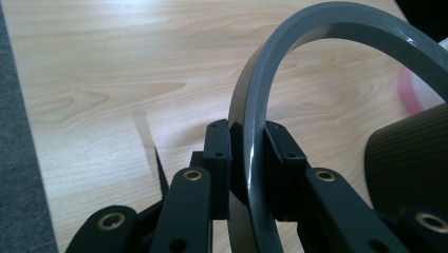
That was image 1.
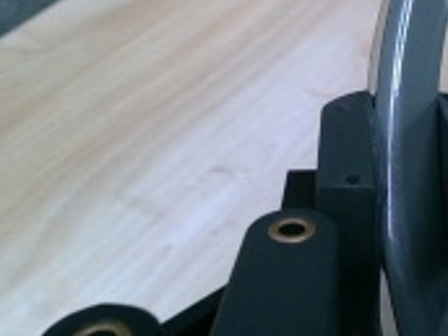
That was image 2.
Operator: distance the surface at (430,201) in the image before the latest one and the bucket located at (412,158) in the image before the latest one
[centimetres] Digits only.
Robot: 4.7
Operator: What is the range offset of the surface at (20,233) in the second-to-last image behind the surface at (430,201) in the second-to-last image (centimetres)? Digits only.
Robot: 34.9
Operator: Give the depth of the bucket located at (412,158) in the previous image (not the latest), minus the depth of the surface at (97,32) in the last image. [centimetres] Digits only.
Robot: -17.5
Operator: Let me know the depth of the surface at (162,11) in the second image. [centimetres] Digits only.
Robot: 44.0
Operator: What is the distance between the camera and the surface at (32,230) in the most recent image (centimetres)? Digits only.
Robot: 39.0
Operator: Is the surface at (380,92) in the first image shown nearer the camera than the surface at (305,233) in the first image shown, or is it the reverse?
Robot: surface at (305,233) in the first image shown
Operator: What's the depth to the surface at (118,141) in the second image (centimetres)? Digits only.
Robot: 40.7
